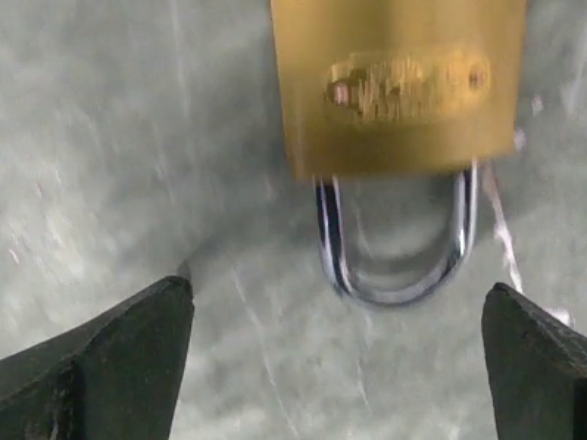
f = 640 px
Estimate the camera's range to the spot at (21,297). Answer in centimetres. 15.4 cm.
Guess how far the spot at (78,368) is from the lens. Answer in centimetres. 9.6 cm.
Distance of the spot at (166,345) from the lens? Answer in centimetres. 13.5 cm.
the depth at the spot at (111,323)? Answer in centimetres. 11.6 cm.
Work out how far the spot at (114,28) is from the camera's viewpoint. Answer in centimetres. 12.3 cm.
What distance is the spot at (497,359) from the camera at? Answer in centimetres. 12.9 cm.
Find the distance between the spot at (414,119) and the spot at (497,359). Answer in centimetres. 5.3 cm.
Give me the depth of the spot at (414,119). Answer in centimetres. 12.1 cm.
